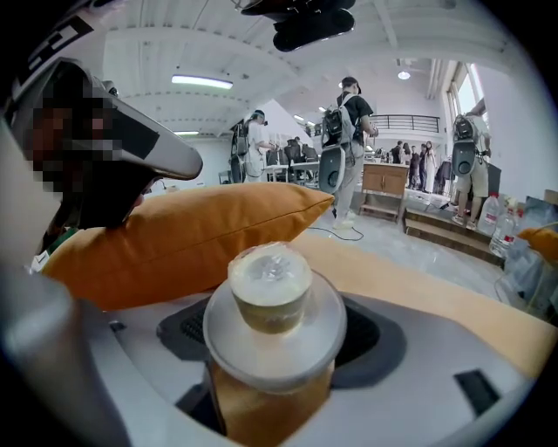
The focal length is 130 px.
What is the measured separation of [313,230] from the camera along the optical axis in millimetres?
1323

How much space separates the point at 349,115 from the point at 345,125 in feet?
0.40

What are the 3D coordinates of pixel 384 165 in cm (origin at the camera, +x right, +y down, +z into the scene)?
(129.6, -72.6, 126.1)

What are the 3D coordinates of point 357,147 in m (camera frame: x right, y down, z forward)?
(0.703, -0.682, 0.962)

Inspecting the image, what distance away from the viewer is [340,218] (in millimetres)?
1295

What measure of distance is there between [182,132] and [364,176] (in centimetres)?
534.3

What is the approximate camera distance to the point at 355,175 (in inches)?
41.85

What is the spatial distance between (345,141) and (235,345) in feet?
4.40

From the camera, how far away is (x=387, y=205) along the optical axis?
1541mm

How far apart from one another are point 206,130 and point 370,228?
5946 millimetres

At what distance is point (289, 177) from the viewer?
120.25 inches

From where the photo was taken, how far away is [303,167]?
2.13m

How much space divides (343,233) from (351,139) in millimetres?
876

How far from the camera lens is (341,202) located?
1.21 m

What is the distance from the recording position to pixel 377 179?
4.559 ft

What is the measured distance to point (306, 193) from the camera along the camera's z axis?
15.0cm

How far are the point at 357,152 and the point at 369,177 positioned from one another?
26.75 inches

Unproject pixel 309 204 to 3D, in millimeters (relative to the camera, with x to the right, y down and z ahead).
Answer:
(35, -23, 144)
